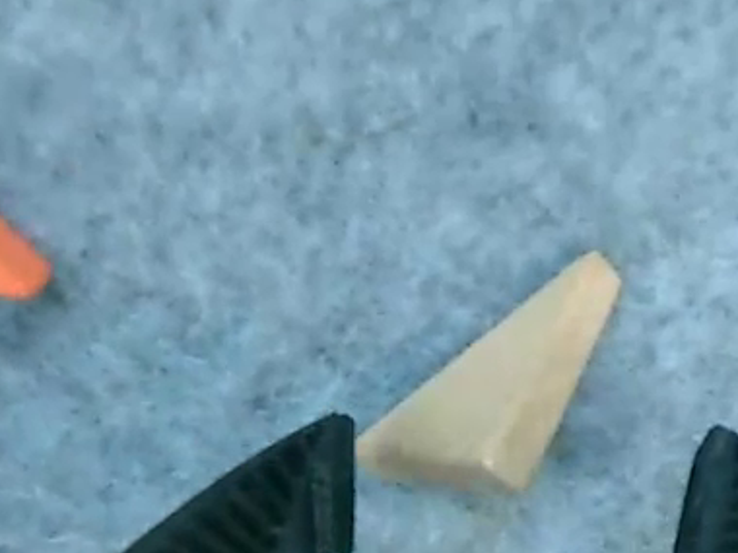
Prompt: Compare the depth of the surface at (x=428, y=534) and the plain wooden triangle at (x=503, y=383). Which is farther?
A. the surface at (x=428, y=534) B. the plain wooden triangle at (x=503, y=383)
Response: A

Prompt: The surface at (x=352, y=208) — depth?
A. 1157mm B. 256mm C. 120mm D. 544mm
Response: C

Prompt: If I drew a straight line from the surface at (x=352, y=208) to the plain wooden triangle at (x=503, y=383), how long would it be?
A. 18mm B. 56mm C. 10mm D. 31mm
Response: D

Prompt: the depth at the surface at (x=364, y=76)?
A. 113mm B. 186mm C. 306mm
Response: A

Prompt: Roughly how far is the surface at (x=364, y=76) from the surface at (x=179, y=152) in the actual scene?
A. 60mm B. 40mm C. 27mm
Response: C

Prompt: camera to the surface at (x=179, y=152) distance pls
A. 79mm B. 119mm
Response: B

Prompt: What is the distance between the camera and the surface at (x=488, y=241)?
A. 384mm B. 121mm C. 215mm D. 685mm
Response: B

